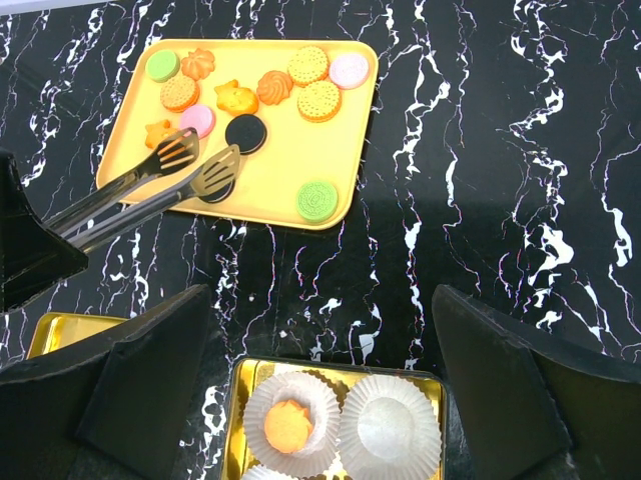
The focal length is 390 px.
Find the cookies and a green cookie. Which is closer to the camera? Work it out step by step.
Cookies: pixel (270, 88), depth ≈ 44.1 cm
Green cookie: pixel (317, 199), depth ≈ 39.6 cm
Compare the depths: 39.6 < 44.1
Answer: green cookie
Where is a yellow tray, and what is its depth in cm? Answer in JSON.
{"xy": [290, 160], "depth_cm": 42.2}
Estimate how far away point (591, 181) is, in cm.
35.4
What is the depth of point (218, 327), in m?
0.392
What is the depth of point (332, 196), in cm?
39.2
